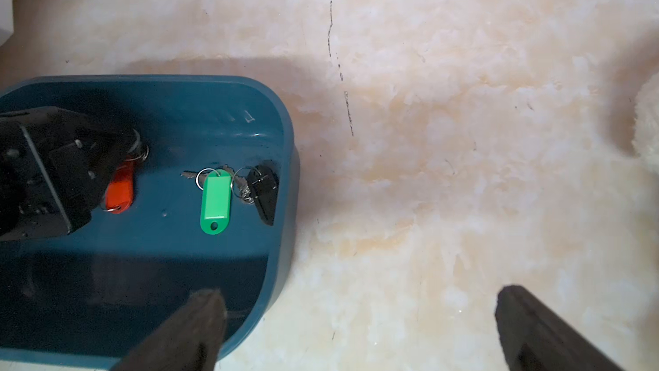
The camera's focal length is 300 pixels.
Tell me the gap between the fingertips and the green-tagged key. 192 millimetres
